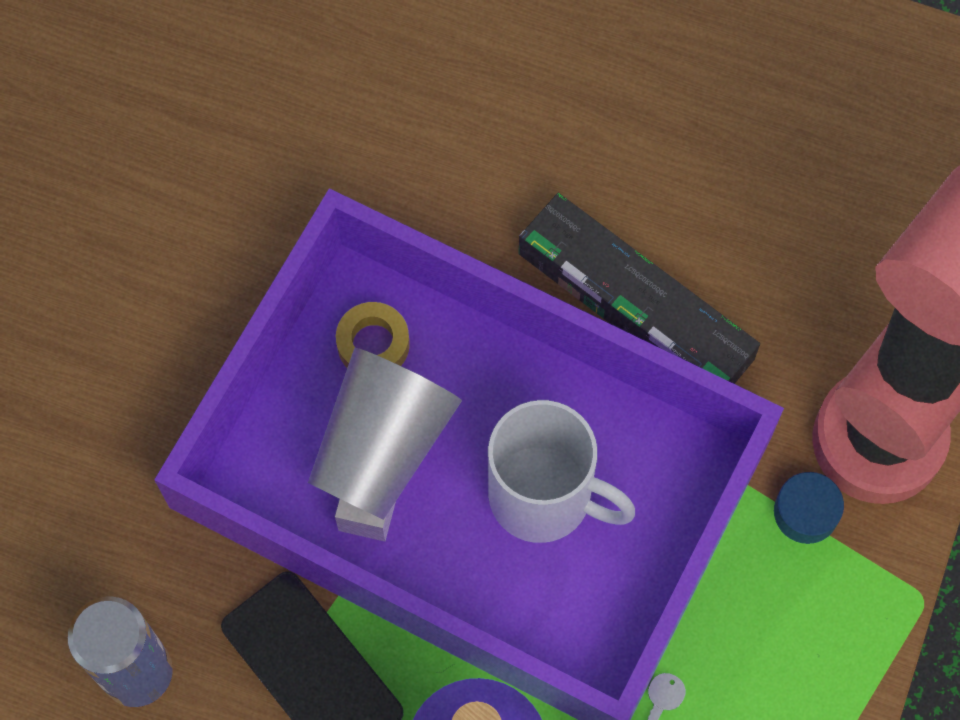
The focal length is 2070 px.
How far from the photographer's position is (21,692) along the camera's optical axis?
1.522 metres

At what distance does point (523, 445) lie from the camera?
1.565 meters

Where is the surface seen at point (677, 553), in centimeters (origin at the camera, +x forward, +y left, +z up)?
(155.1, -14.8, -14.5)

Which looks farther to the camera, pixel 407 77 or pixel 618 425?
pixel 407 77

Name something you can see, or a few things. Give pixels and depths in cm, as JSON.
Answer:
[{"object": "box", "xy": [633, 290], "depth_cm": 158.5}]

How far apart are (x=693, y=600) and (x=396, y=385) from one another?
0.928ft

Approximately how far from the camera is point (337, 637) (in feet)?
5.005

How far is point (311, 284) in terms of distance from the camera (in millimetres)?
1607

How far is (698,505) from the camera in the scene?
156.4cm

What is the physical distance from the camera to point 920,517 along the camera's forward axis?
5.130 feet

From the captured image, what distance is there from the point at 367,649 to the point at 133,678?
7.31 inches

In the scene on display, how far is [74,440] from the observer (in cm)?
158.7

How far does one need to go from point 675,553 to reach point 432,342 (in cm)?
24.9

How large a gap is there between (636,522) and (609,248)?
212mm

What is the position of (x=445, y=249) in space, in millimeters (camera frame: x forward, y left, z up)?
(1557, 26, 83)

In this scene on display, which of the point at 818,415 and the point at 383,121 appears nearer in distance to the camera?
the point at 818,415

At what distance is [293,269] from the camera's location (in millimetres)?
1552

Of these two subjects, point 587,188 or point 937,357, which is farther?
point 587,188
